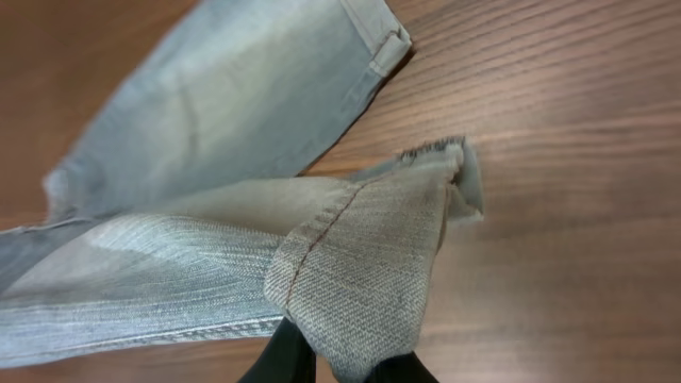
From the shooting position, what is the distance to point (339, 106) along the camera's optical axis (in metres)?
0.34

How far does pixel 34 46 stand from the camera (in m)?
0.54

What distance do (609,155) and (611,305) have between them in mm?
114

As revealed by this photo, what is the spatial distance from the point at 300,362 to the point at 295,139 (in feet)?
1.02

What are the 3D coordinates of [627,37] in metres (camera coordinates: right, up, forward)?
(0.208, 0.109, 0.245)

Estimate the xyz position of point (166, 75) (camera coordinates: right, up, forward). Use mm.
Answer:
(-213, 143, 427)

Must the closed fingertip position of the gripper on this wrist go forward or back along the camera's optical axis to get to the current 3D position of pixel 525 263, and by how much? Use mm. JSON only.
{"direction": "forward", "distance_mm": 188}

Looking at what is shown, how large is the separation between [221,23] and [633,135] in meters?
0.40

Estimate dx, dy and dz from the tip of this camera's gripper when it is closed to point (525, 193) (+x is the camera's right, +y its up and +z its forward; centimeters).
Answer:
(15.3, 3.2, 18.4)

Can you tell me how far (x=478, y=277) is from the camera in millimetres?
299

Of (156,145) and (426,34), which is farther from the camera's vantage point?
(156,145)

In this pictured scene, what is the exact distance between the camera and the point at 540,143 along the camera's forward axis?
10.70 inches

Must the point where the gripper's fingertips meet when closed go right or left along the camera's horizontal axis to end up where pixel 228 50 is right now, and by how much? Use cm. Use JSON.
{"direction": "left", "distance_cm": 12.2}

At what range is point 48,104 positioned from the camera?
53.2 cm

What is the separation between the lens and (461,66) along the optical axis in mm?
291

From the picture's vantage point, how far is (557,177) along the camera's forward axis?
0.27 metres

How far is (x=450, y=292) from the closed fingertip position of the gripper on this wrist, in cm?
24.4

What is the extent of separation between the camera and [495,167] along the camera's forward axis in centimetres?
28.6

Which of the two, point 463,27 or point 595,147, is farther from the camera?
point 463,27

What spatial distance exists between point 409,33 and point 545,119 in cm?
13.5

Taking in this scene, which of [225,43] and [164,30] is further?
[164,30]

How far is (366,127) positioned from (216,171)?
19.0cm

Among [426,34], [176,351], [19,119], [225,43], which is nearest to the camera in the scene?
[426,34]

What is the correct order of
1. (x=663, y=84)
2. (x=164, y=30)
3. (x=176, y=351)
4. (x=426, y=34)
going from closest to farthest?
(x=663, y=84) → (x=426, y=34) → (x=164, y=30) → (x=176, y=351)

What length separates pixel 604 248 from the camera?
26.0 centimetres

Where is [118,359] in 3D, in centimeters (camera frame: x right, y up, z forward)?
(-32.7, -25.3, 51.1)

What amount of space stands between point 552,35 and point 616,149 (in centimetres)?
9.8
